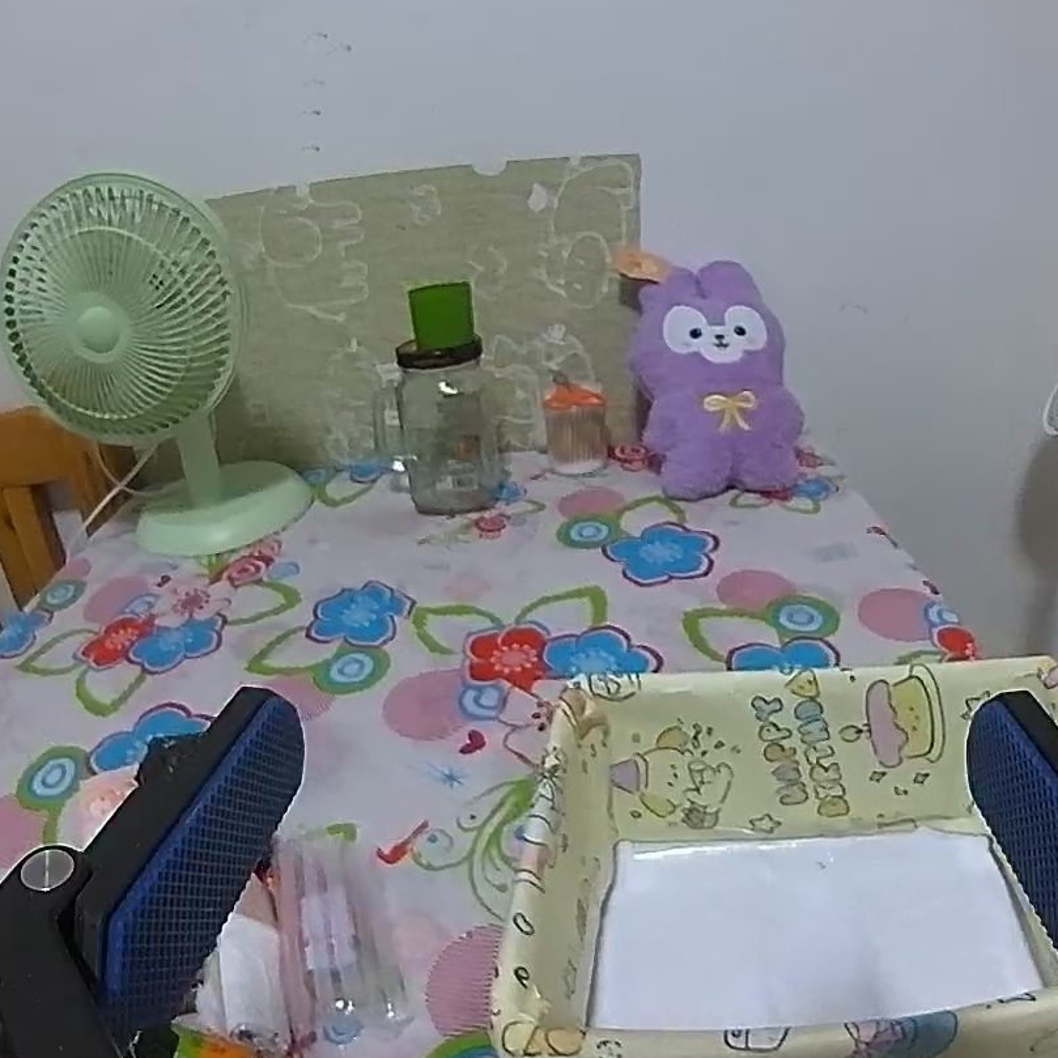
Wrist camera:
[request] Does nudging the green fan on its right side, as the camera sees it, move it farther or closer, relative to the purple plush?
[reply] farther
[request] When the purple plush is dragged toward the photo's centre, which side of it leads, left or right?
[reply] left
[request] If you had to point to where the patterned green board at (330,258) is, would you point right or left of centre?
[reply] left
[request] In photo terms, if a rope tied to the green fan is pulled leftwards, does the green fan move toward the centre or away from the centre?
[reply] away from the centre
